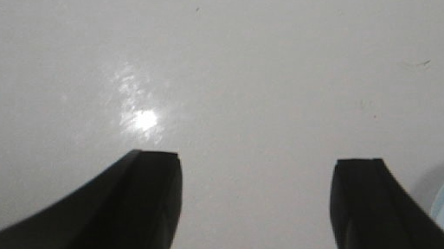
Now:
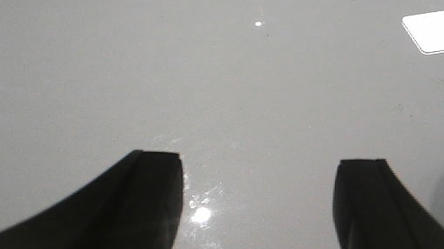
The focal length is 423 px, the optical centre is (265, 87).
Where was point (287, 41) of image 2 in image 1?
[224, 16]
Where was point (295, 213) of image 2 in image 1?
out of view
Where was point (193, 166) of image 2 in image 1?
hidden
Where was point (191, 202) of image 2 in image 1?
out of view
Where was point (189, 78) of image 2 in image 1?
[102, 81]
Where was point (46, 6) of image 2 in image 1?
out of view
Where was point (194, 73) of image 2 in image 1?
[108, 72]
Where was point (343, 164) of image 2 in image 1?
on the gripper
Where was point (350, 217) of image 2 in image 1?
on the gripper
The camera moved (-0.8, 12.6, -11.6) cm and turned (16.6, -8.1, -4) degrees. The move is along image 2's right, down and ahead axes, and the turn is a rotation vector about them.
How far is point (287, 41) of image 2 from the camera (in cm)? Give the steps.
In image 1: (224, 16)
Lens distortion: small
Without the rotation = (224, 16) rotated by (-16.6, 8.1, 4) degrees = (285, 139)
Parallax in y = 139 − 41 = 98 px
Pixels from centre = 139 − 87 = 52 px
Depth = (focal length × move down − pixels from centre × move ahead) / parallax = (423 × 12.6 − 52 × (-11.6)) / 98 = (5329.8 − (-603.2)) / 98 = 5933 / 98 = 60.5 cm
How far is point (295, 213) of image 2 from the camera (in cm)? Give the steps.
In image 1: out of view, so can't triangulate
Estimated depth ≈ 41.7 cm
